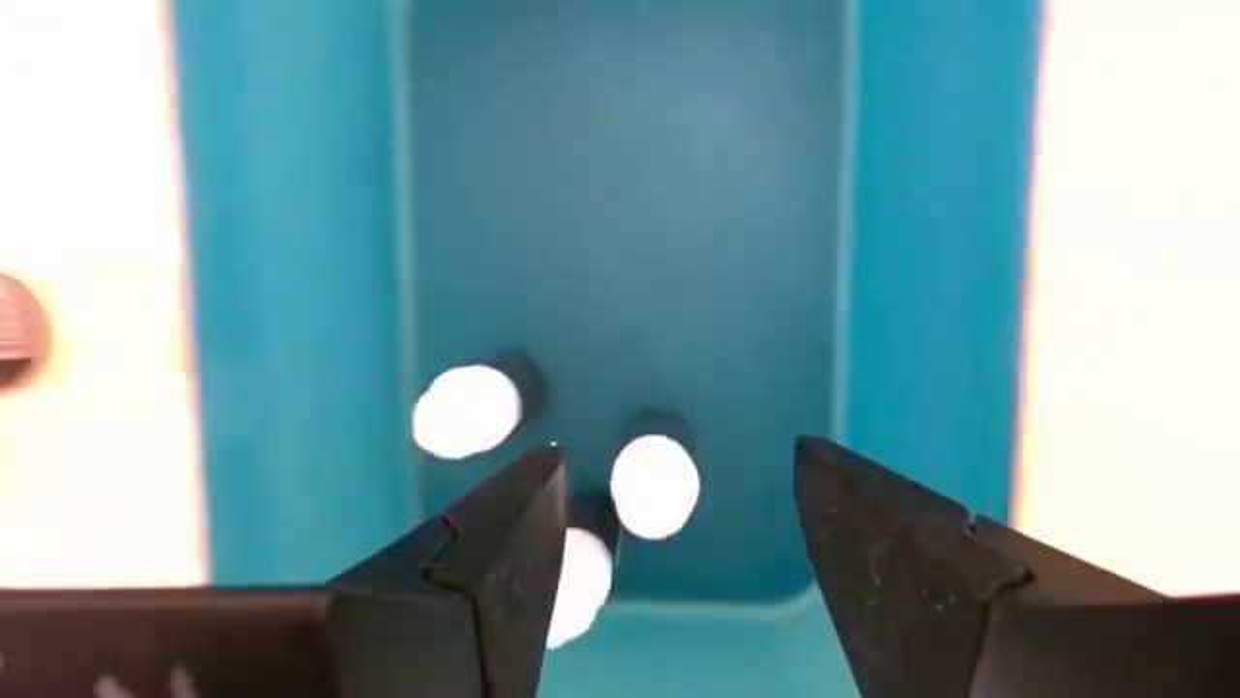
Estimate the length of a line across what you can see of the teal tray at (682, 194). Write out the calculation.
Physical span ≈ 20.9 cm
Edge pixels: (200, 349), (1018, 349)
Span in pixels = 1018 - 200 = 818 px
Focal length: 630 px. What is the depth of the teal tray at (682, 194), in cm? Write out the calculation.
Depth = focal length × physical span / span in pixels = 630 × 20.9 / 818 = 16.1 cm
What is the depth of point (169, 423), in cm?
16.8
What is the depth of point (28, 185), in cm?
16.4
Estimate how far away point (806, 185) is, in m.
0.15
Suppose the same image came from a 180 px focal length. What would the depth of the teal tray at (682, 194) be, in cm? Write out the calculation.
Depth = focal length × physical span / span in pixels = 180 × 20.9 / 818 = 4.6 cm
